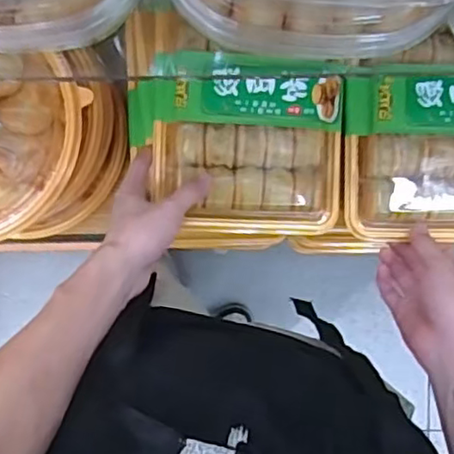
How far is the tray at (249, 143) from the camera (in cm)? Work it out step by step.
Opposite edges: (131, 142), (340, 142)
Real size: about 17.8 cm
Size in the image = 340 - 131 = 209 px
Focal length: about 630 px
Depth = focal length * real size / size in the image = 630 * 17.8 / 209 = 53.7 cm
